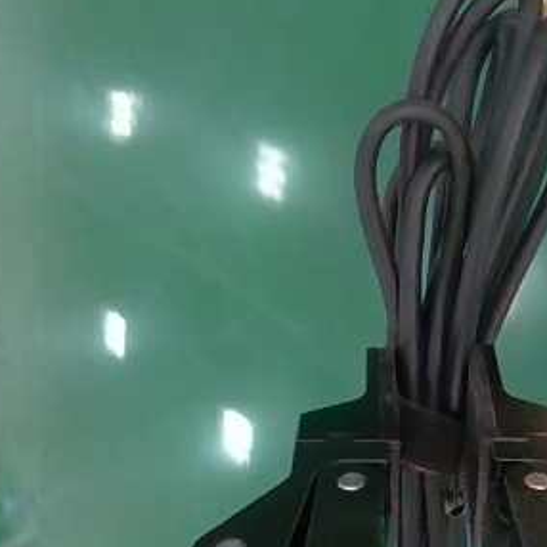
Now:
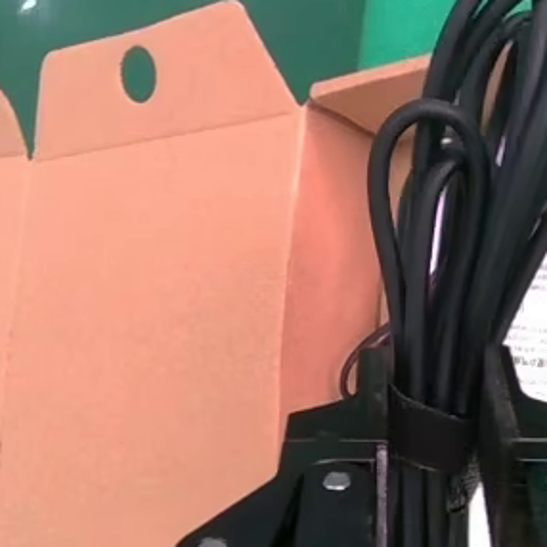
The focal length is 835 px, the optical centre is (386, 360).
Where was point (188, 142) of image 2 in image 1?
out of view
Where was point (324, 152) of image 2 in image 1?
out of view
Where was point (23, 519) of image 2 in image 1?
out of view
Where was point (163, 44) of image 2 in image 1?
out of view
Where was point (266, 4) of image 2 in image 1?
out of view
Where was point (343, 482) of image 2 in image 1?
on the gripper
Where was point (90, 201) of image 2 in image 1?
out of view
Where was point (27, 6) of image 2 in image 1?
out of view
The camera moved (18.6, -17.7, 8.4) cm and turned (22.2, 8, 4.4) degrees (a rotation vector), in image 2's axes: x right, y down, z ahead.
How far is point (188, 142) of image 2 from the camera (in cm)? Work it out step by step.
Match in image 1: out of view, so can't triangulate
Estimated depth ~ 34.4 cm
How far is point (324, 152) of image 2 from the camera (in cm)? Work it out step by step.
Match in image 1: out of view, so can't triangulate
Estimated depth ~ 30.0 cm
